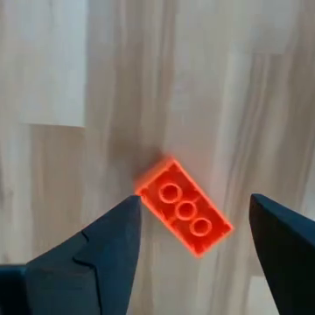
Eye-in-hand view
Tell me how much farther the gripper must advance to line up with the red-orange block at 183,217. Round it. 0.06 m forward.
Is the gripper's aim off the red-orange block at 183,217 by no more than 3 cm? no
